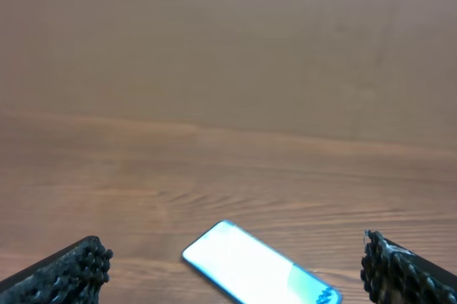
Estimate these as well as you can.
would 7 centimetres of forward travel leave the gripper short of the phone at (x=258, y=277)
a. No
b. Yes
b.
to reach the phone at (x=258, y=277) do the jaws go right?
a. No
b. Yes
b.
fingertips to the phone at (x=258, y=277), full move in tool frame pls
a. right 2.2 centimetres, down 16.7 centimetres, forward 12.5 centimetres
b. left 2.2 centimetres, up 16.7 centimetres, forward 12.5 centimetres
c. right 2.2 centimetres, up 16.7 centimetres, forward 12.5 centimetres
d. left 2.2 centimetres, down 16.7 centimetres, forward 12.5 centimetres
a.
